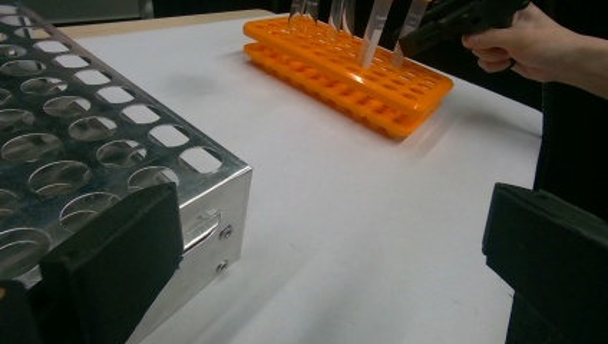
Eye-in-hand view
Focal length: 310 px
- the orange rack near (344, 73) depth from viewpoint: 12.8 inches
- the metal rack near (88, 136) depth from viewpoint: 5.3 inches
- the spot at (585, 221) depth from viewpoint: 2.5 inches
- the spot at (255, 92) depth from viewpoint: 13.9 inches
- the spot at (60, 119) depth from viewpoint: 5.5 inches
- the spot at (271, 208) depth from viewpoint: 8.8 inches
